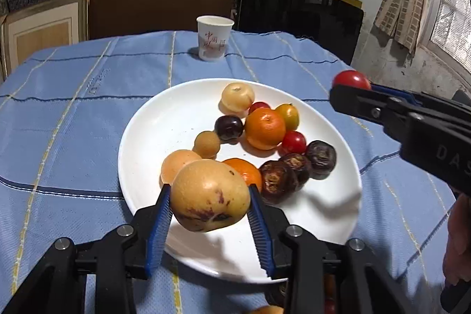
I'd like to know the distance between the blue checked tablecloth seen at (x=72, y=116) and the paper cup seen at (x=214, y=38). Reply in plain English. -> Around 282mm, point to point.
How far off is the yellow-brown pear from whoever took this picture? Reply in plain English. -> 94mm.
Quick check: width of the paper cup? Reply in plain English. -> I'd estimate 60mm.
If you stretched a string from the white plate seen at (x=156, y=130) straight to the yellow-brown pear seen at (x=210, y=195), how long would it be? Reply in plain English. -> It's about 153mm.
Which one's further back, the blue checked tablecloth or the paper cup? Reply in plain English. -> It would be the paper cup.
